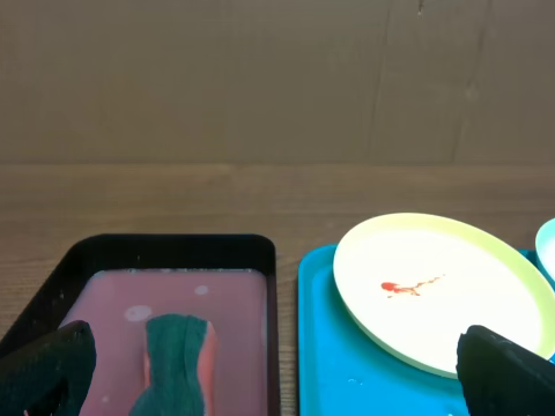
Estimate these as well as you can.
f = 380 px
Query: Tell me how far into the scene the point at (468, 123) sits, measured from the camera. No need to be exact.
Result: 0.60 metres.
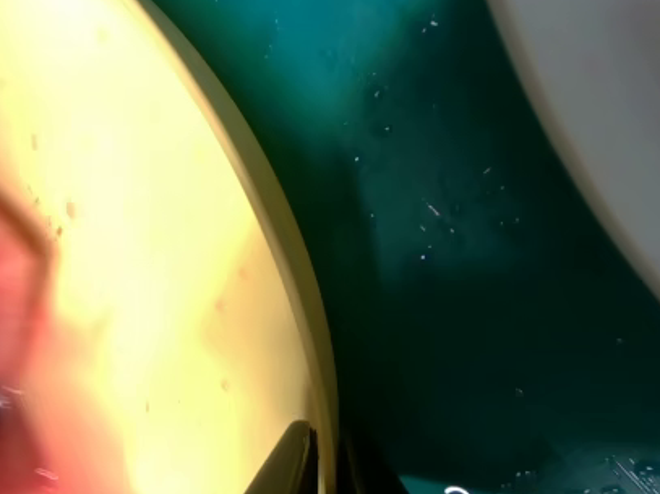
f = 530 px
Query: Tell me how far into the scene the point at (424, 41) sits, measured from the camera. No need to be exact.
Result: 0.07 metres.
